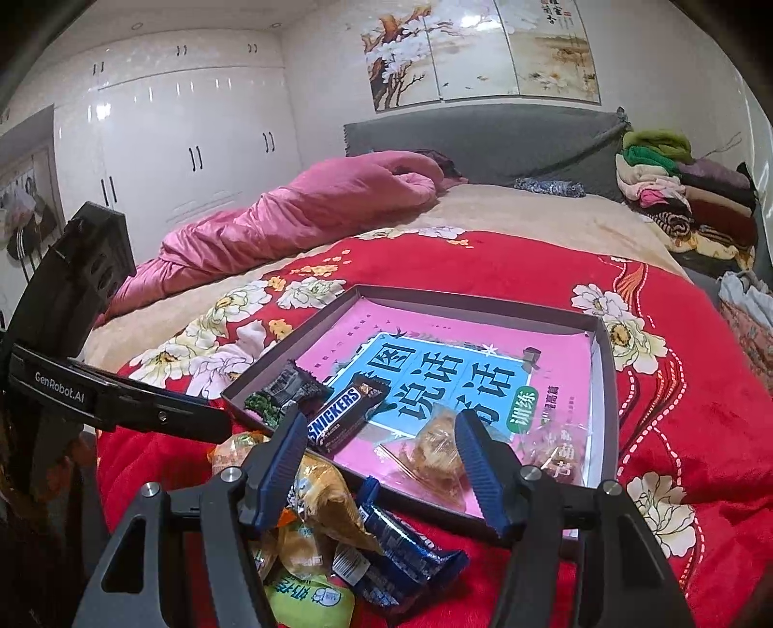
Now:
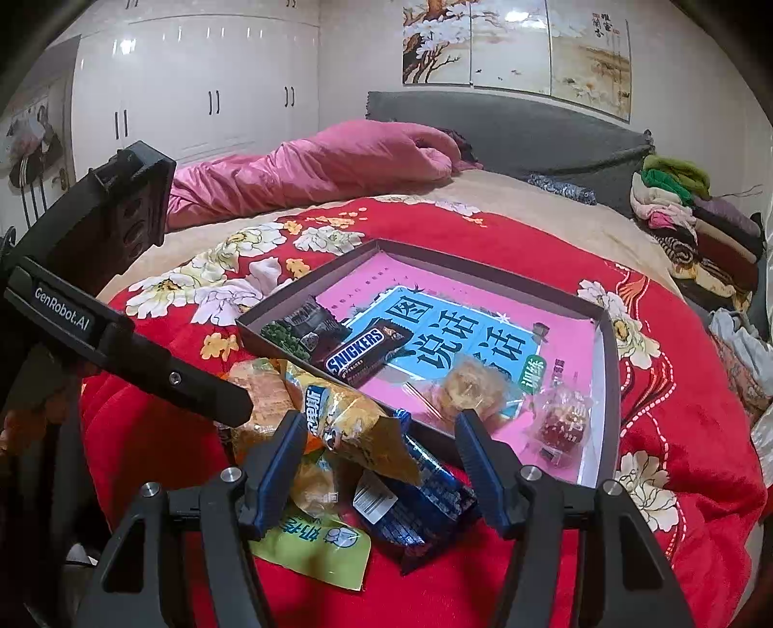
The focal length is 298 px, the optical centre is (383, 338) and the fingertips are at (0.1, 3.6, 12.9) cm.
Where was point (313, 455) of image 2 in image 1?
[293, 525]
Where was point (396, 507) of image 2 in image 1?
[371, 571]
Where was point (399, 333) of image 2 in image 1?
[376, 389]
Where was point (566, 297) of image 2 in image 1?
[557, 314]
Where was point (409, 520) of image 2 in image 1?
[383, 583]
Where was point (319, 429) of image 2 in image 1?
[294, 501]
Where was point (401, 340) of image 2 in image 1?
[379, 396]
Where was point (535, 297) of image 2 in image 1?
[523, 319]
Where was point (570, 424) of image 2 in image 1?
[555, 470]
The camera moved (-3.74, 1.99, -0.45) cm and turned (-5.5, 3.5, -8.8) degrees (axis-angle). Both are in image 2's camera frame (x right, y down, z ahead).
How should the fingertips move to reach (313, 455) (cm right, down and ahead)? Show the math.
Match in image 1: (293, 525)
Lens distortion: too large to triangulate
Depth: about 15.8 cm
Right of the camera: about -4.0 cm
Down from the camera: about 6.7 cm
From the fingertips = (right, down, depth) - fingertips = (-4.0, 6.7, 15.8) - (0.1, 3.6, 12.9) = (-4.1, 3.1, 2.9) cm
Between the fingers? no
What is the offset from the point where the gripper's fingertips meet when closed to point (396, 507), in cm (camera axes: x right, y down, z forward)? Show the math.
Match in image 1: (371, 571)
Lens distortion: too large to triangulate
Depth: about 12.9 cm
Right of the camera: about 0.7 cm
Down from the camera: about 8.3 cm
From the fingertips = (right, down, depth) - fingertips = (0.7, 8.3, 12.9) - (0.1, 3.6, 12.9) = (0.6, 4.7, 0.0) cm
Between the fingers? no
